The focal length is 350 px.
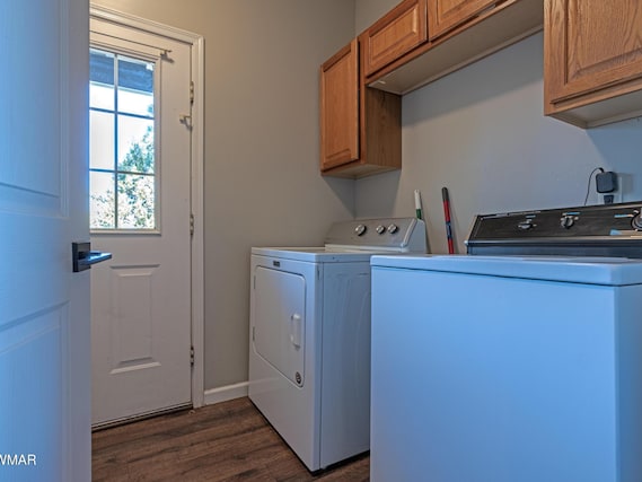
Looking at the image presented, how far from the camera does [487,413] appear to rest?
2.73 feet

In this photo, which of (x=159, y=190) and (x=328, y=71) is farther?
(x=328, y=71)

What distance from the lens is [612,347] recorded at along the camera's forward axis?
0.65m

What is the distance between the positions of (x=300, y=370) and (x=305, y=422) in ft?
0.71

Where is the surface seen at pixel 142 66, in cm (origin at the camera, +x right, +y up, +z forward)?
(-99, 97, 187)

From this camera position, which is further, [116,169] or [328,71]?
[328,71]

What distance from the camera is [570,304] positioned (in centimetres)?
70

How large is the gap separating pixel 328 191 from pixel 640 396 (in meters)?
1.99

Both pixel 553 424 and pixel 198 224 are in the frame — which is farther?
pixel 198 224

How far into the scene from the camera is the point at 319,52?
2426 millimetres

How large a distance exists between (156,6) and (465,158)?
1878mm

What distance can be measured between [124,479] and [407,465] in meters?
1.19

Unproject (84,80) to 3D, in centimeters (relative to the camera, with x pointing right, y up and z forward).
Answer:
(-61, 41, 87)

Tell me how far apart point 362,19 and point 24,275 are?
2.63 meters

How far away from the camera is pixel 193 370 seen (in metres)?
2.00

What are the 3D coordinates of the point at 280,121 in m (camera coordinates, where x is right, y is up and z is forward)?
(-0.27, 0.79, 2.29)

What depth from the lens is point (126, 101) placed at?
183 cm

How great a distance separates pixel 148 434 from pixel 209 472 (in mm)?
490

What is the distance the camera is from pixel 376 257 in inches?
45.5

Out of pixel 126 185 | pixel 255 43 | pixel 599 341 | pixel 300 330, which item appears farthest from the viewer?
pixel 255 43

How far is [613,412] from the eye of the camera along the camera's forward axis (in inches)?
25.5

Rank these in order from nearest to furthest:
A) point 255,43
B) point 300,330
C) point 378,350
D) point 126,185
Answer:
point 378,350, point 300,330, point 126,185, point 255,43

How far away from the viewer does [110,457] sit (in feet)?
5.03
